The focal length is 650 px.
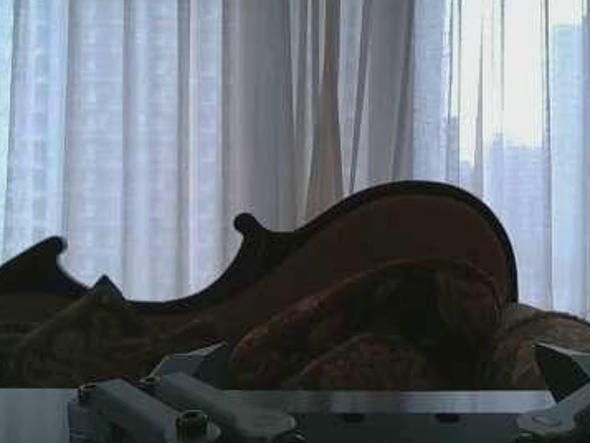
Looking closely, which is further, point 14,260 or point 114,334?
point 14,260

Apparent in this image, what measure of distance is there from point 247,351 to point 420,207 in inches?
25.30

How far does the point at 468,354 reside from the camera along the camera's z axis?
5.096 feet

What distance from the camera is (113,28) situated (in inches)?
97.94

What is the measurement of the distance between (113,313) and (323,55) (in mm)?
1329

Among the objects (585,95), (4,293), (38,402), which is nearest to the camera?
(38,402)

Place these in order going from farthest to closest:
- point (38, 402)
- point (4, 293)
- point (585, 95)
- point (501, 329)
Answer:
1. point (585, 95)
2. point (4, 293)
3. point (501, 329)
4. point (38, 402)

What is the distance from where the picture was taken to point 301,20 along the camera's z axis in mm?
2479

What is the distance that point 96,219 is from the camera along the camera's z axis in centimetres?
250.3

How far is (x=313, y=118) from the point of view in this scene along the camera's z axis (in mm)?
2494

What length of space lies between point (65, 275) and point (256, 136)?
0.899 metres

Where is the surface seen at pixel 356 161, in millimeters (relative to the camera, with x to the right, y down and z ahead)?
(240, -234, 2481)

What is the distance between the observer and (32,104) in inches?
98.32

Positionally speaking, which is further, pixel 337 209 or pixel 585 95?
pixel 585 95

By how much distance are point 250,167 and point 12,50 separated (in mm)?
989

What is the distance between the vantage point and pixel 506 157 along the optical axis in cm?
248.0

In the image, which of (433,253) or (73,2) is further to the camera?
(73,2)

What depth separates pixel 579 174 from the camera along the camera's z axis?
8.078 feet

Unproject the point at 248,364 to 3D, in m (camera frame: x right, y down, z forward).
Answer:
(-0.110, 0.350, 1.606)

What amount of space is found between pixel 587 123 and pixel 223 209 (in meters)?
1.465

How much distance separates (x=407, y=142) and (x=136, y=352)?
4.540ft

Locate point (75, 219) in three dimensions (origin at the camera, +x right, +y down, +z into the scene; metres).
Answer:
(-0.819, -0.011, 2.504)

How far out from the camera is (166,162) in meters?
2.495
